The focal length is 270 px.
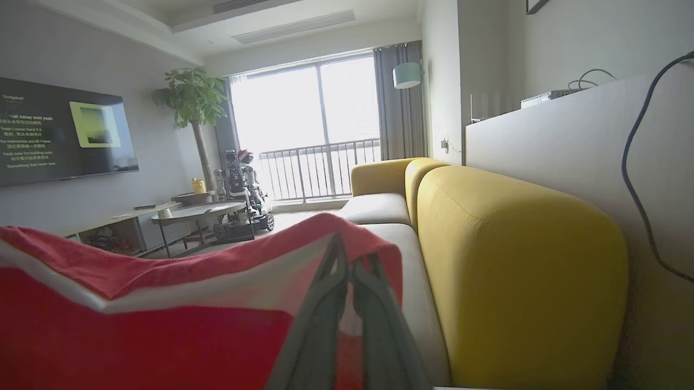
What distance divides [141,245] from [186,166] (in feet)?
4.102

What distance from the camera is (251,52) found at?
131.53 inches

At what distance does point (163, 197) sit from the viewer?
2.865 m

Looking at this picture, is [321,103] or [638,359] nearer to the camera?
[638,359]

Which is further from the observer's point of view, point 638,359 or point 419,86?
point 419,86

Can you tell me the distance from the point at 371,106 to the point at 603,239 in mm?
3179

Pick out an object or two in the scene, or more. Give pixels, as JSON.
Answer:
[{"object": "garment", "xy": [136, 325]}]

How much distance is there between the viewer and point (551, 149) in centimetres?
74.0

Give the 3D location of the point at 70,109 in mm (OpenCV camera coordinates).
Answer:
(-2217, -675, 2052)

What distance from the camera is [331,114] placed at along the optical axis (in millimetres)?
3488

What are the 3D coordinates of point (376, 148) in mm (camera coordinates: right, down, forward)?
(383, -579, 3471)

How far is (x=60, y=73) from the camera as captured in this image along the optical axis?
2027mm

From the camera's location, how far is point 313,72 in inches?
134.97

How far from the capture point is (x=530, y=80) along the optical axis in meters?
1.376

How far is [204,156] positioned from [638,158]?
354.0cm

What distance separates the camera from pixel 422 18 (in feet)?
8.954

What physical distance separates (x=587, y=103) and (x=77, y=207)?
313.2cm

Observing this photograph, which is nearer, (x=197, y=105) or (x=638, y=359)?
(x=638, y=359)
